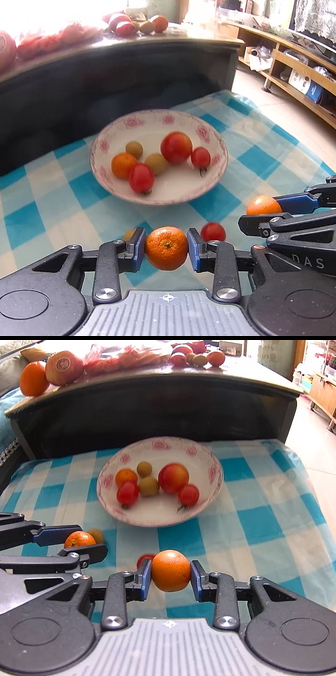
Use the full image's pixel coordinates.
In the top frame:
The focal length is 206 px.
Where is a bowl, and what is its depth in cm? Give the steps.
Location: (159, 157)
Edges: (89, 157), (228, 157)
Span in the image = 228 - 89 = 139 px
Actual span ≈ 17.9 cm
Depth = focal length × actual span / span in the image = 206 × 17.9 / 139 = 26.5 cm
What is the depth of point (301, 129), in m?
0.90
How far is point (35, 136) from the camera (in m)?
0.28
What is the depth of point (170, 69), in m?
0.33
